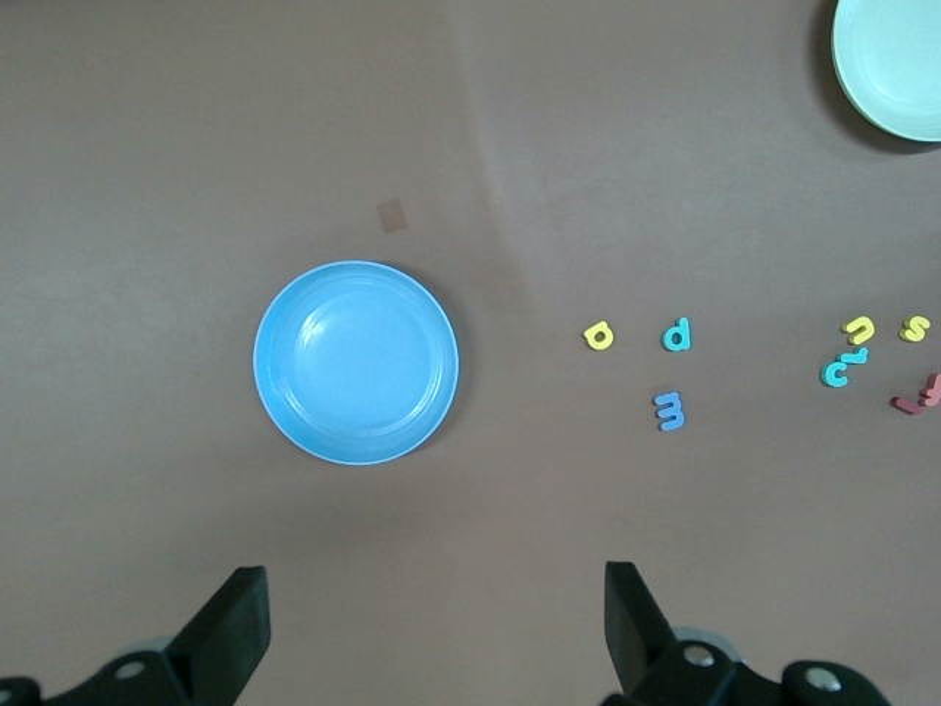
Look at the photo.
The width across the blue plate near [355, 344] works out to 20 cm.
